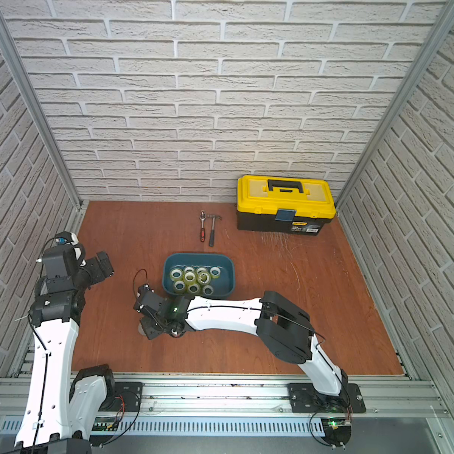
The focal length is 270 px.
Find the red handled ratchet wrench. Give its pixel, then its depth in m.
(202, 215), 1.167 m
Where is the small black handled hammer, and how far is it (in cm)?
(214, 216), 117.3 cm
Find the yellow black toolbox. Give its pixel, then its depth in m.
(301, 206), 1.004 m
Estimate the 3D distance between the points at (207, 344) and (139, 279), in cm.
33.4
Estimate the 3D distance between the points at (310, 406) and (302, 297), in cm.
32.9
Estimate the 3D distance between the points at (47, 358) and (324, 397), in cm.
62.0
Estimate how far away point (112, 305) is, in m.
0.93
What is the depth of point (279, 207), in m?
1.01
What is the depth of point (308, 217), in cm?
101.2
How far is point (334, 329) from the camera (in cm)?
89.2
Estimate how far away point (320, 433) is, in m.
0.71
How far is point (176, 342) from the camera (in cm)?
85.5
